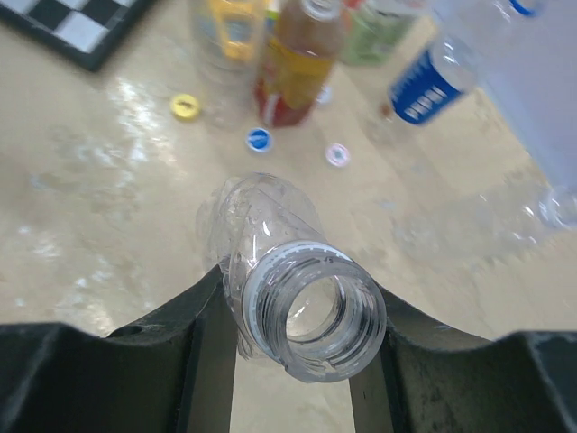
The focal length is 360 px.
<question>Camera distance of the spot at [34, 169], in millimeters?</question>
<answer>Roughly 357 mm.</answer>
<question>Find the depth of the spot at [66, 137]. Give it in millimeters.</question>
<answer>Roughly 370 mm.</answer>
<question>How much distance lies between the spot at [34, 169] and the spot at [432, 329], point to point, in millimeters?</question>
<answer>Roughly 416 mm.</answer>
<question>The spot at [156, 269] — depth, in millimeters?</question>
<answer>Roughly 368 mm.</answer>
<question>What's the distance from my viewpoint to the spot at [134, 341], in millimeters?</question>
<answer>Roughly 63 mm.</answer>
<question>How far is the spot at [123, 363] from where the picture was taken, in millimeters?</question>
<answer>Roughly 46 mm.</answer>
